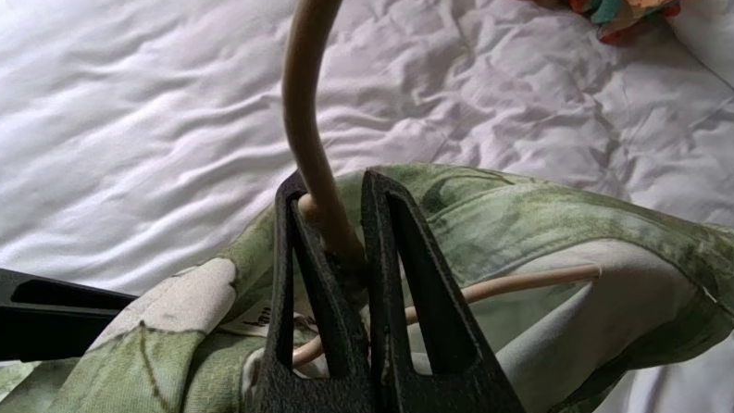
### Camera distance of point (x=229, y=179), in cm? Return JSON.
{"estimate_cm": 60.7}

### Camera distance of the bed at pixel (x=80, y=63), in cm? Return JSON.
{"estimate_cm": 63.3}

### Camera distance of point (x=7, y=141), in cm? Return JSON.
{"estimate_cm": 57.4}

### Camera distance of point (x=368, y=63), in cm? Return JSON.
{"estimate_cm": 71.3}

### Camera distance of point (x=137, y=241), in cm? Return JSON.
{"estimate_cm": 55.5}

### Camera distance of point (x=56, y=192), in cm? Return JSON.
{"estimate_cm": 56.1}

